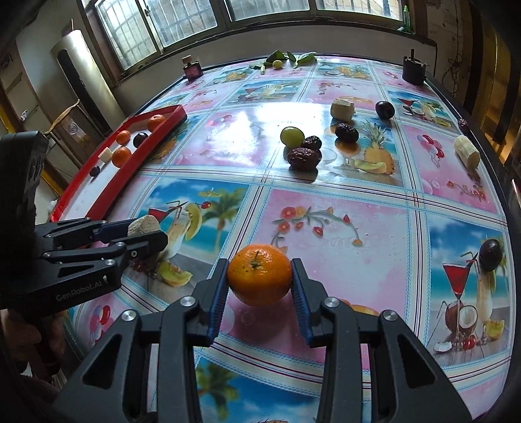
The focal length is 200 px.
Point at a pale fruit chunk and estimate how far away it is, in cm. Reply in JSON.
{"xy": [342, 109], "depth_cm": 20.7}
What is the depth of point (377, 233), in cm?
13.5
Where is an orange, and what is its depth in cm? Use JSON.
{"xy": [259, 275], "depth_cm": 9.5}
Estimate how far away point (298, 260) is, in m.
0.111
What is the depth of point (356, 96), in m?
0.258
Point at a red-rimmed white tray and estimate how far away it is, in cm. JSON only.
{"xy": [93, 196], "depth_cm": 26.6}
